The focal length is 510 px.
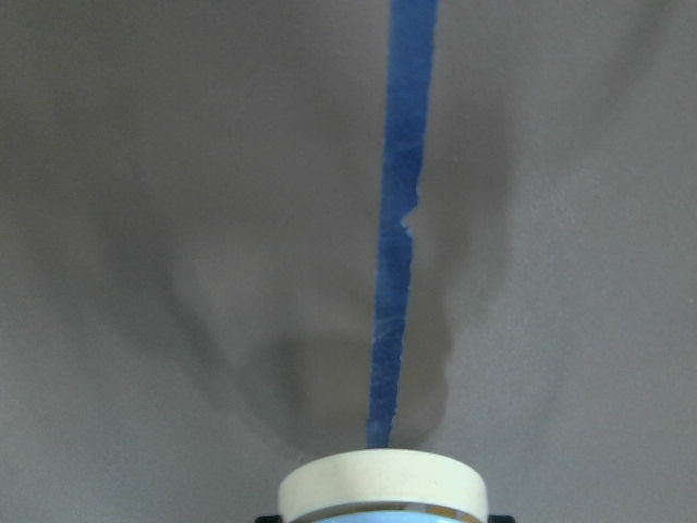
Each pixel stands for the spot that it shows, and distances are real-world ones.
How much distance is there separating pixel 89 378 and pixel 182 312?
0.152ft

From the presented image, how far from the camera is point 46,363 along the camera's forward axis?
165 millimetres

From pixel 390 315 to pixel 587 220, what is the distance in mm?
60

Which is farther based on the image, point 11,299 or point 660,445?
point 660,445

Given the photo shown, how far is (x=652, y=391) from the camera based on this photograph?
170 mm

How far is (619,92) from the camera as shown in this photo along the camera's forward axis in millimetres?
116

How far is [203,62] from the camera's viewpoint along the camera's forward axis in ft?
0.369

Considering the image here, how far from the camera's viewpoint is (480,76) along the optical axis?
114mm

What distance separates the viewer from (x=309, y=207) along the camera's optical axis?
132 mm

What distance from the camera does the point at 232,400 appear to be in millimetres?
173

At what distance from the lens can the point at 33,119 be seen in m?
0.120

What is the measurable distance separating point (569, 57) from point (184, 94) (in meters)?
0.087

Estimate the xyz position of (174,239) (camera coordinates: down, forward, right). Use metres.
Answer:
(-0.007, 0.138, -0.047)

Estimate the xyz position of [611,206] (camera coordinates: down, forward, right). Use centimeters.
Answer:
(-1.5, 13.2, 6.9)

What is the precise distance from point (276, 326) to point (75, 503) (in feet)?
0.437

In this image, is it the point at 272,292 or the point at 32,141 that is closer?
the point at 32,141

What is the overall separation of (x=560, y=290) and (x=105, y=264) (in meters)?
0.131

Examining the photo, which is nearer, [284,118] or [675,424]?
[284,118]

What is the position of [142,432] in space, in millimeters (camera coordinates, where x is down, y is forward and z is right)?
(61, 183, -75)

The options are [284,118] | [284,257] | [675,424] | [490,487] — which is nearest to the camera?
[284,118]

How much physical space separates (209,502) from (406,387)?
0.335 ft

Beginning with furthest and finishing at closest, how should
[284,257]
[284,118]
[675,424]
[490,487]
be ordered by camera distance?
[490,487] > [675,424] > [284,257] > [284,118]

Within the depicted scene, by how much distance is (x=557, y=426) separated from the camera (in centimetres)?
18.0
